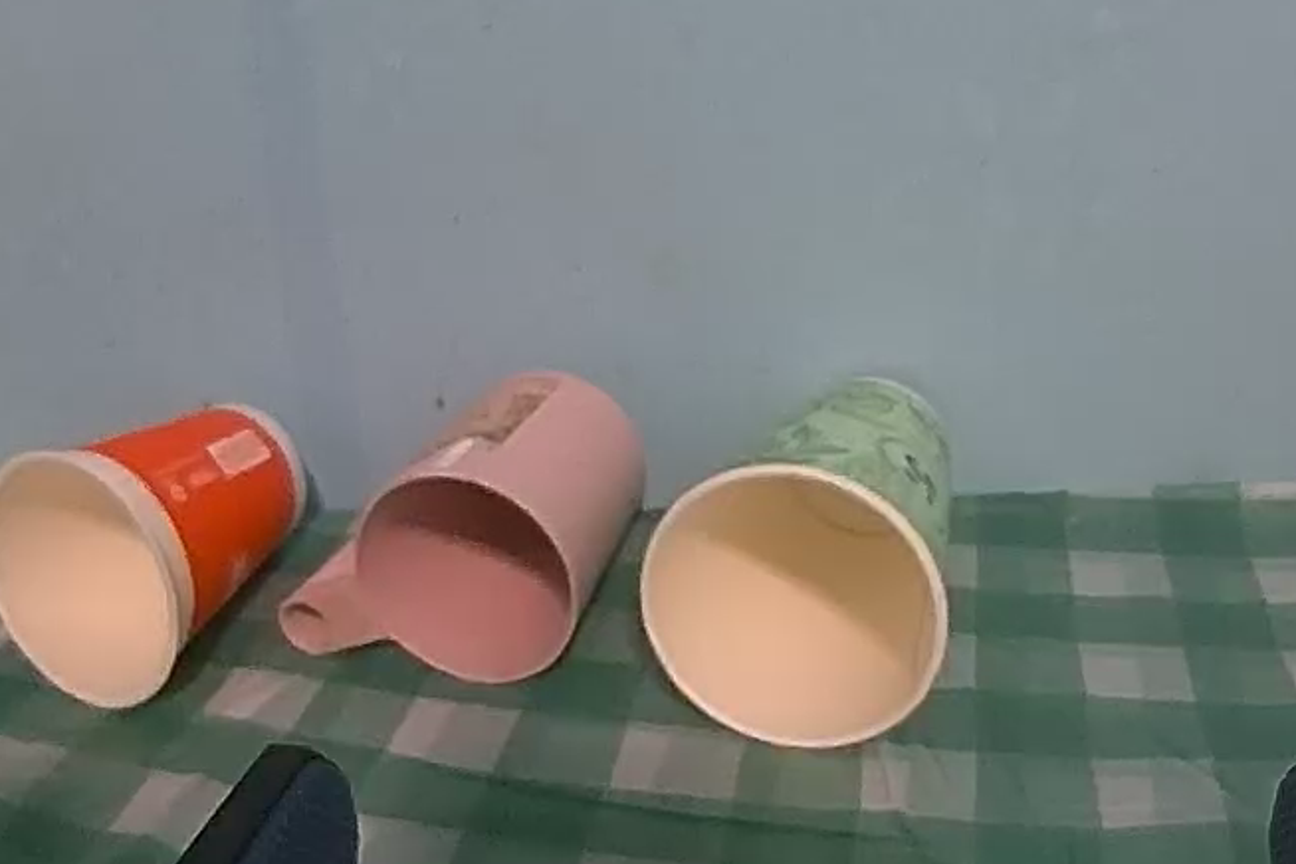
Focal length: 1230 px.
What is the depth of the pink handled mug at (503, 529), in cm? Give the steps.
Real size ≈ 10.8 cm
Edge pixels: (406, 647), (610, 401)
Apparent size = √((610 - 406)² + (647 - 401)²) = 320 px
Distance from the camera = focal length × real size / apparent size = 1230 × 10.8 / 320 = 41.5 cm
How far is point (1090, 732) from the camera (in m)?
0.354
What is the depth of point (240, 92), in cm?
40.2
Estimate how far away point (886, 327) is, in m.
0.444
